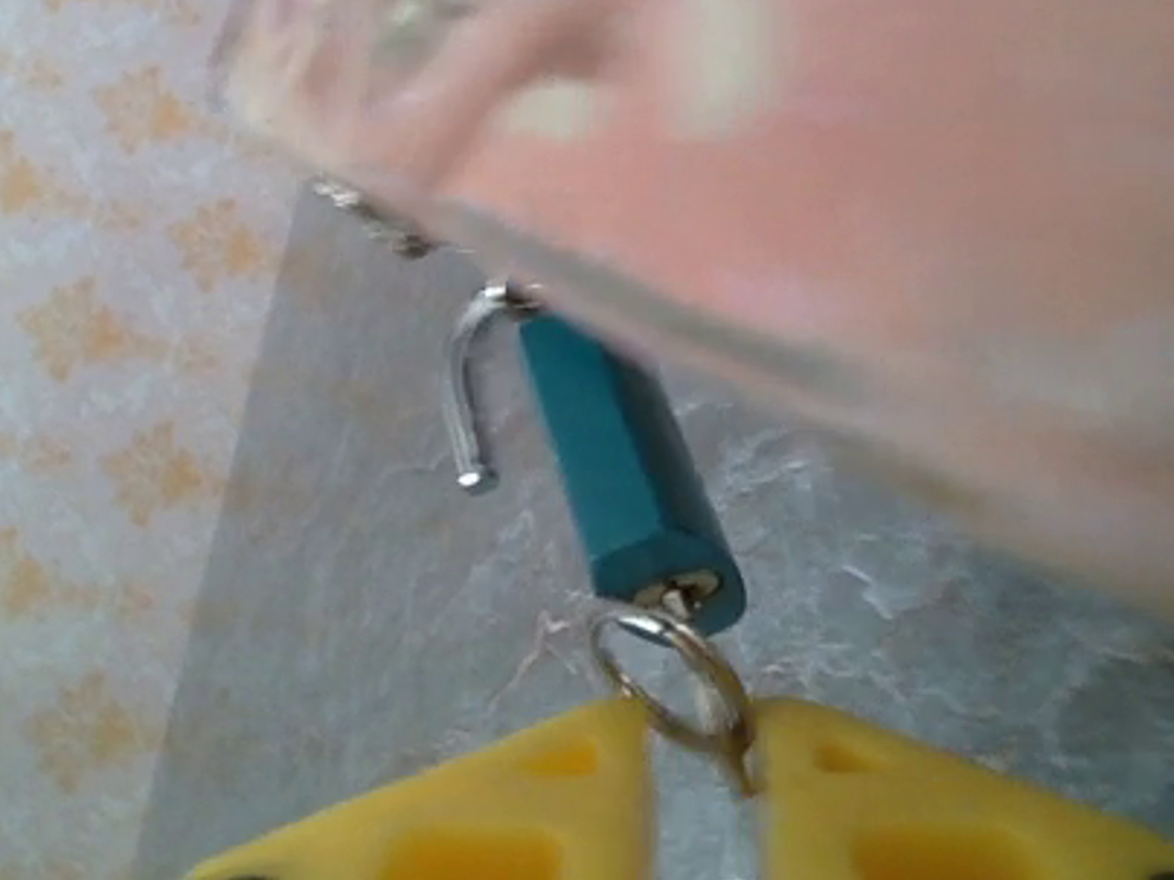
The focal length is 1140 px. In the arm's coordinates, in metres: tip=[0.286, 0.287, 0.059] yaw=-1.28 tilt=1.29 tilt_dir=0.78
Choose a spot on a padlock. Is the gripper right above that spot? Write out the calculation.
Padlock: pixel (623, 466)
Where the gripper would land: (711, 751)
Error right in the image ≈ 0.001 m
Error up in the image ≈ 0.023 m
Image right, in the arm's axes = (cos(yaw), sin(yaw)) = (cos(-1.28), sin(-1.28)) = (0.287, -0.958)
Image up, in the arm's axes = (-sin(yaw), cos(yaw)) = (0.958, 0.287)
Move = error right * image right + error up * image up = 0.001 * (0.287, -0.958) + 0.023 * (0.958, 0.287) = (0.022, 0.006) m
Target = tip + move = (0.286, 0.287) + (0.022, 0.006) = (0.308, 0.293) m
Length of the move = sqrt(0.022^2 + 0.006^2) = 0.023 m
Lined up (within 0.02 m)? 0.023 >= 0.02, so no
